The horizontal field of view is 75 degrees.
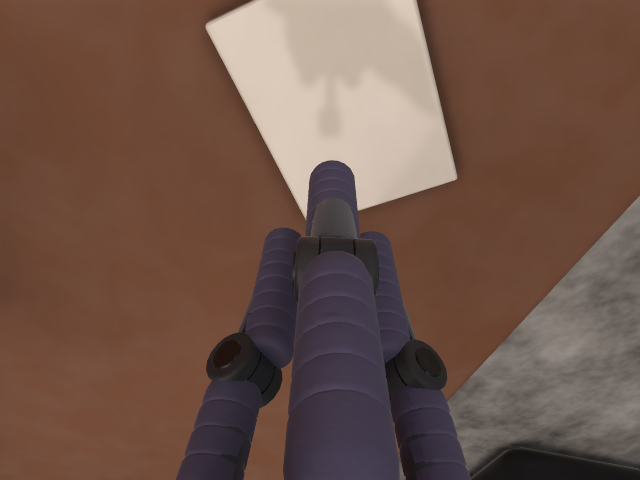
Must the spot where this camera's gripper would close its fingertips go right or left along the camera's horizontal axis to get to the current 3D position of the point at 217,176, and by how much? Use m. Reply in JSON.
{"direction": "left", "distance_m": 0.062}

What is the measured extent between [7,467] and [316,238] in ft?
1.993

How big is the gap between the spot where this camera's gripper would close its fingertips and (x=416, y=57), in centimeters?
11.3

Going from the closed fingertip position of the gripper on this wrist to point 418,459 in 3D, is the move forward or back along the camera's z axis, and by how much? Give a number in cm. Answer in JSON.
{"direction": "back", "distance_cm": 4.1}

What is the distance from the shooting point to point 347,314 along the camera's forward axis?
63mm

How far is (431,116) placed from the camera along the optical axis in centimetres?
20.9

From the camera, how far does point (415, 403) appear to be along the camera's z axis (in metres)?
0.098

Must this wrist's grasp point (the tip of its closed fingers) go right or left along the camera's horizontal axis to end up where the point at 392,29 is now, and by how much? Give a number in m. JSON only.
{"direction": "right", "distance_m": 0.029}

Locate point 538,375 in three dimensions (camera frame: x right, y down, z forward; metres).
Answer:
(0.960, 0.595, 1.844)

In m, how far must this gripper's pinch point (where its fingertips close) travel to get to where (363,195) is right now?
0.113

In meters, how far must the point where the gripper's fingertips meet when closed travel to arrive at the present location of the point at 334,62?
0.105

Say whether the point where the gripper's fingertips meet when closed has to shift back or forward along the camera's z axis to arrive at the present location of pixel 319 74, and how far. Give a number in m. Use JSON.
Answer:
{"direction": "forward", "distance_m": 0.067}

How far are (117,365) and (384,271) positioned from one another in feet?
1.046

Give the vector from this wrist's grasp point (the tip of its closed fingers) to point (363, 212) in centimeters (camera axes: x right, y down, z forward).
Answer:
(2.4, -1.9, 12.5)

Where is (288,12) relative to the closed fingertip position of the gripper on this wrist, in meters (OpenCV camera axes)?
(-0.016, -0.100, 0.051)

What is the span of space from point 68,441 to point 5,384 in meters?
0.108

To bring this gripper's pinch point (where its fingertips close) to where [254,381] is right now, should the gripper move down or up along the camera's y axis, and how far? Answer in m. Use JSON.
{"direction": "down", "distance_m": 0.033}

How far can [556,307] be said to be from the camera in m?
1.573

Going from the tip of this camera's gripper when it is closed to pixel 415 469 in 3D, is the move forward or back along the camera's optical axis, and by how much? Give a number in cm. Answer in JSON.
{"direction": "back", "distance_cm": 4.2}

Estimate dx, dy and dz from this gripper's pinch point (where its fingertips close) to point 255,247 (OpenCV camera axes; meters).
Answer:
(-0.045, 0.003, 0.144)
